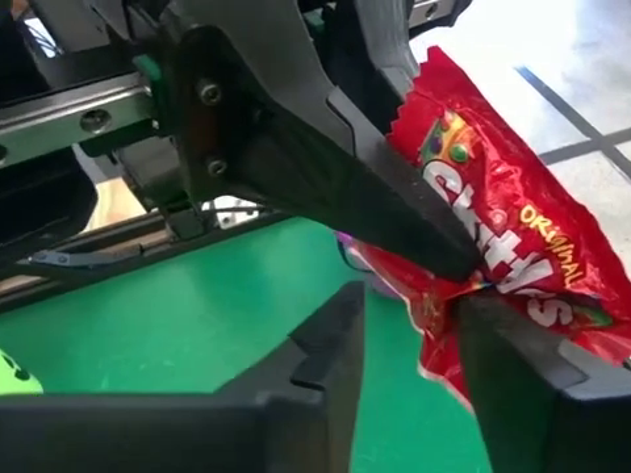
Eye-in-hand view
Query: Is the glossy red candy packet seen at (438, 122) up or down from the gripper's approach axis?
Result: Up.
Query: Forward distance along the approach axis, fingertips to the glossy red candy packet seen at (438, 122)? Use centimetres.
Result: 1.2 centimetres forward.
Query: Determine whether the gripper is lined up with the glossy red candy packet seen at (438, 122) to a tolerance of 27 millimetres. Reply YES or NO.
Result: NO
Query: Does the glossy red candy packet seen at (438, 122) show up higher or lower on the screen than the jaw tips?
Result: Higher.
